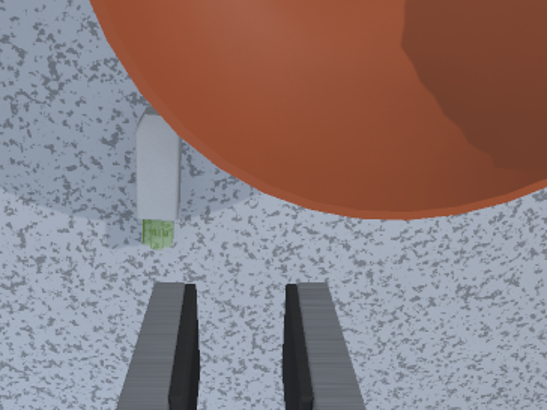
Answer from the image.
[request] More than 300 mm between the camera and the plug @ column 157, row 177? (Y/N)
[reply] N
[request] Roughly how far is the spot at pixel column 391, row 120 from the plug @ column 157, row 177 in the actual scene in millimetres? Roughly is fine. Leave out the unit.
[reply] 84
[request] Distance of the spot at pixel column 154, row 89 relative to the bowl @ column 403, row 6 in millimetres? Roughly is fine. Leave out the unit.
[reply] 90
